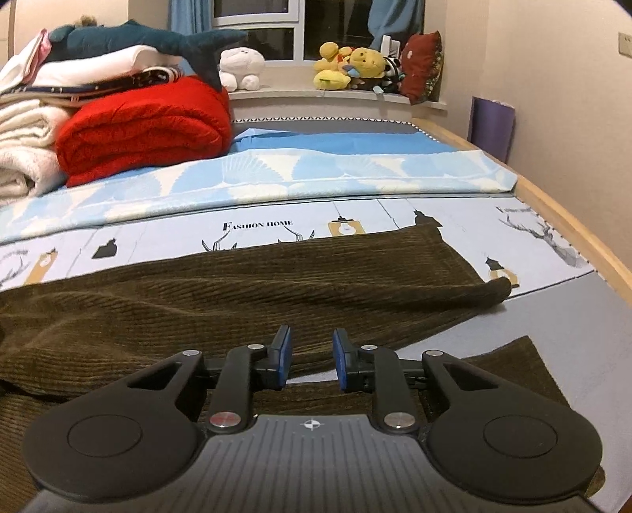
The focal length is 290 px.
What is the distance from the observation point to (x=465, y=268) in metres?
0.43

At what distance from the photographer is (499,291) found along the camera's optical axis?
0.35 m

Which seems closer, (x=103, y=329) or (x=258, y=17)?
(x=103, y=329)

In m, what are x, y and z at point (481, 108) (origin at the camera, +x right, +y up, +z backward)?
(0.724, 0.679, -1.005)

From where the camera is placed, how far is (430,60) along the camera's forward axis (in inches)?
41.64

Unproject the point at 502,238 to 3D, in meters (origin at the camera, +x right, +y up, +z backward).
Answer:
(0.387, 0.054, -0.520)

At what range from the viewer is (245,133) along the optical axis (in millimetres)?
916

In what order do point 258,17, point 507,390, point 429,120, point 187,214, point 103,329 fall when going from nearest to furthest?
point 507,390 → point 103,329 → point 187,214 → point 429,120 → point 258,17

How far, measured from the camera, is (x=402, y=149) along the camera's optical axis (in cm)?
93.2

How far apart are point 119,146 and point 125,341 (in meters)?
0.68

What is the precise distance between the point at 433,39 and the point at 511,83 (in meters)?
0.41

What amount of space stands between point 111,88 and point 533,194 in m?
1.29

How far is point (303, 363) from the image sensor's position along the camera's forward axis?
293mm

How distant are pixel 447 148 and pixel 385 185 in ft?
1.70

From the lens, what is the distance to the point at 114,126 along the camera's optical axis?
635 millimetres

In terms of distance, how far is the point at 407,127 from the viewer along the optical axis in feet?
3.99

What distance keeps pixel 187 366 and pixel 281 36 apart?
2.28 metres

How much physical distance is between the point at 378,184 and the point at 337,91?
30.81 inches

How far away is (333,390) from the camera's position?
27.0 centimetres

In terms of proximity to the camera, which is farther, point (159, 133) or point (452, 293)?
point (159, 133)

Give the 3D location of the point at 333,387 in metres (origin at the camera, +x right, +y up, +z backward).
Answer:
(0.019, -0.121, -0.273)

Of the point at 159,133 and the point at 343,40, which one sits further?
the point at 343,40

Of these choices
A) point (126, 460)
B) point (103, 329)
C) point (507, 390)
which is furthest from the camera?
point (103, 329)
